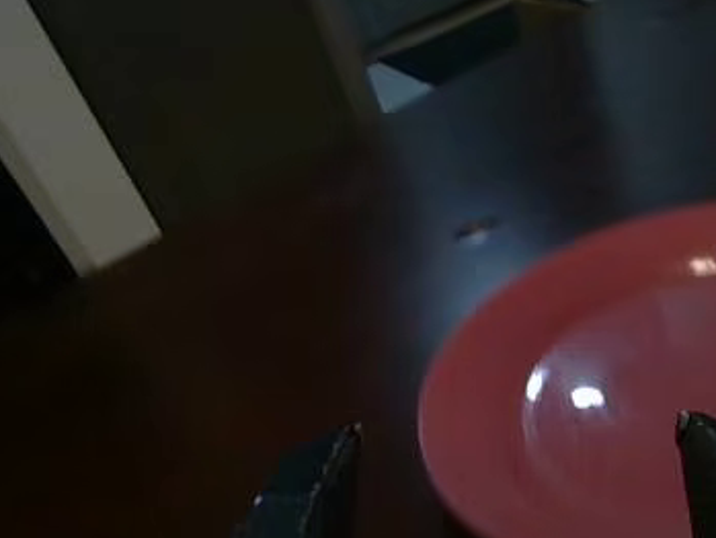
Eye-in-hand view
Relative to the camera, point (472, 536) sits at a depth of 27 centimeters.
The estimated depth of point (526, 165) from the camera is 55 centimeters.
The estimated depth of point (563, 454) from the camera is 29 centimeters.
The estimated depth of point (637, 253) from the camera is 36 centimeters.
